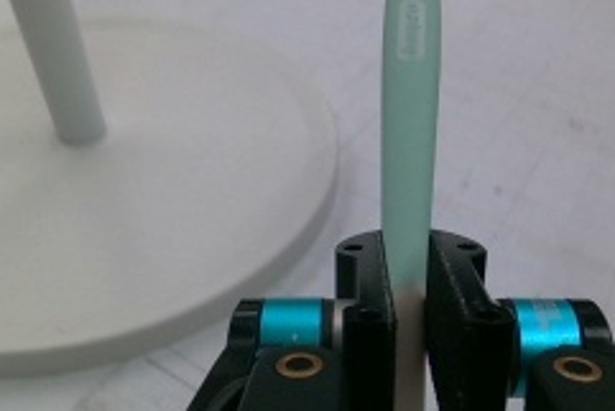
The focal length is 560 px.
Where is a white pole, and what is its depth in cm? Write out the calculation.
Location: (59, 67)
Edge pixels: (28, 49), (76, 33)
Size in the image = sqrt((76 - 28)^2 + (49 - 33)^2) = 51 px
Actual size ≈ 1.8 cm
Distance = focal length * actual size / size in the image = 560 * 1.8 / 51 = 19.8 cm
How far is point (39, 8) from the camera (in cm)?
18.2
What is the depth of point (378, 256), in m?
0.098
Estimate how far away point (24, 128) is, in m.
0.224
